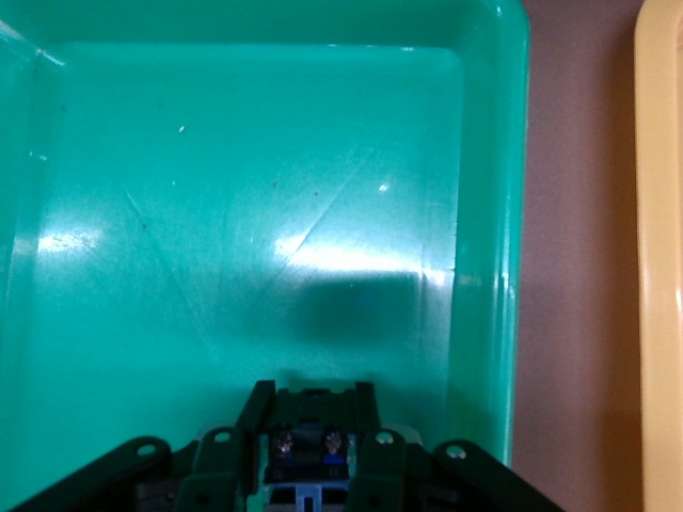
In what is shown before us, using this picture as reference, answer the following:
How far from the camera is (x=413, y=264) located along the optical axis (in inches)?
7.28

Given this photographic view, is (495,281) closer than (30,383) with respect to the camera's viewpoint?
Yes

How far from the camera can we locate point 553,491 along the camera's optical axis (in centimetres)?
17.4

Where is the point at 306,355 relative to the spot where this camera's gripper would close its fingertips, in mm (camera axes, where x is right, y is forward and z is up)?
(-6, 22, 16)

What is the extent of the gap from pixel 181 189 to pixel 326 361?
0.344ft

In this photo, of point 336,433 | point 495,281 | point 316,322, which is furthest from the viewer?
point 316,322

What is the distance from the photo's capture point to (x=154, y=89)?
199mm

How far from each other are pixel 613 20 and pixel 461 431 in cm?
19.4

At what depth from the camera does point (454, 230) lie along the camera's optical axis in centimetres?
18.5

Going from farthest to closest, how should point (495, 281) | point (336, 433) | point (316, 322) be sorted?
point (316, 322) > point (495, 281) > point (336, 433)

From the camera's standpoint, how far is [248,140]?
0.194 m

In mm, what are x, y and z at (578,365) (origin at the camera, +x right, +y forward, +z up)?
(101, 177, -46)

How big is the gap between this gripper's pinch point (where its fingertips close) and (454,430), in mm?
60

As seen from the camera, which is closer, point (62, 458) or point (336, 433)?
point (336, 433)

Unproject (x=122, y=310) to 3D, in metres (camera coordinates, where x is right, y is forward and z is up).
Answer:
(-0.105, 0.193, -0.025)

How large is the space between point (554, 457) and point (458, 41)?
0.189 meters

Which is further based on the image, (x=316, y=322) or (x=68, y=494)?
(x=316, y=322)

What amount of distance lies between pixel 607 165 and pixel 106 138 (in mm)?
234

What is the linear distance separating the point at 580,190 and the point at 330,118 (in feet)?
0.382

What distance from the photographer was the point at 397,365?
7.17 inches

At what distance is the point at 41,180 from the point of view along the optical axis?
0.656 ft

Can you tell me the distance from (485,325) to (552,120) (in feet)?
0.324

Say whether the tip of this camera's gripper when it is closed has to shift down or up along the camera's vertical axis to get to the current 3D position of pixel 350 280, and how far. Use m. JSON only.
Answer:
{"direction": "up", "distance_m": 0.050}

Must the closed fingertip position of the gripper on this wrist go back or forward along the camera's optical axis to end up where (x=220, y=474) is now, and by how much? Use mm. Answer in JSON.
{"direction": "back", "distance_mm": 68}

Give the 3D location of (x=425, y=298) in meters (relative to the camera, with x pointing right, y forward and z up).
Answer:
(0.036, 0.183, -0.018)

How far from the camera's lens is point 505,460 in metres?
0.155

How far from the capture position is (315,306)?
187mm
